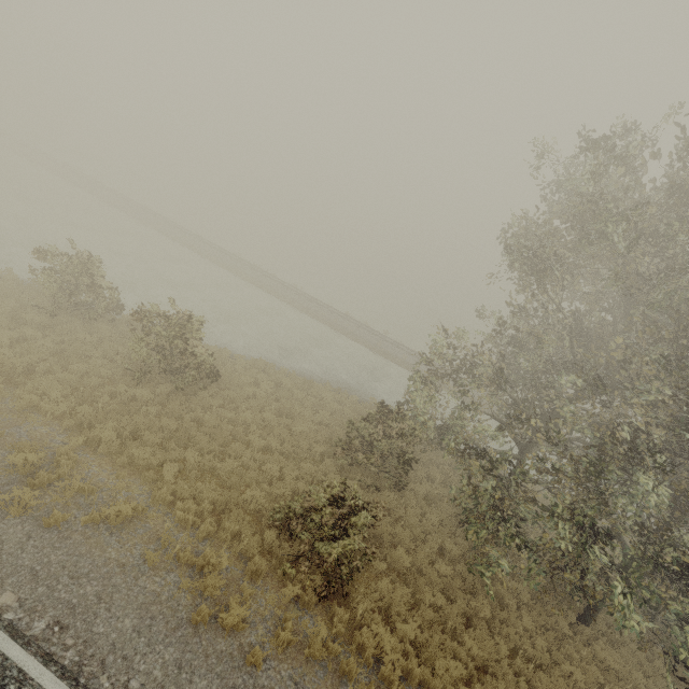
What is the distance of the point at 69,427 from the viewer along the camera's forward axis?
9.86m

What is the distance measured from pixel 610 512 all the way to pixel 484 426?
398 centimetres

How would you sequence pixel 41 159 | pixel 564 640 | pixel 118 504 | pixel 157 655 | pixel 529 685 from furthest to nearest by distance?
pixel 41 159 → pixel 564 640 → pixel 529 685 → pixel 118 504 → pixel 157 655

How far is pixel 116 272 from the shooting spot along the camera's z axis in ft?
74.0

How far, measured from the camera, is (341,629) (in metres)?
7.87

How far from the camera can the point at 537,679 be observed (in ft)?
29.1

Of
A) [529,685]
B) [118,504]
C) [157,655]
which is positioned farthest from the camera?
[529,685]

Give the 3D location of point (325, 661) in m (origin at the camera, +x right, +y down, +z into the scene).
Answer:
(-0.40, 6.73, 7.31)

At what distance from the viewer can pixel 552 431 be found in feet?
31.7

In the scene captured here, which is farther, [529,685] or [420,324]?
[420,324]

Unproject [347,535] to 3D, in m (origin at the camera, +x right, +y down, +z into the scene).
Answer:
(0.07, 4.67, 8.41)

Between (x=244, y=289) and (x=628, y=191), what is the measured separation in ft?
94.7

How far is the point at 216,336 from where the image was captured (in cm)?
2022

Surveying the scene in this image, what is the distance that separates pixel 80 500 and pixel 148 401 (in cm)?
457

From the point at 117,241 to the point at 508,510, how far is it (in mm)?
33322

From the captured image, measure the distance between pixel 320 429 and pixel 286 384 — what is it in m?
3.18

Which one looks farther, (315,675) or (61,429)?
(61,429)

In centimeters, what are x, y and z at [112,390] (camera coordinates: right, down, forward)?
(-784, 155, 1164)

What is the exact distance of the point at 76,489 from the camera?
8195mm

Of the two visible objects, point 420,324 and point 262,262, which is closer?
point 262,262
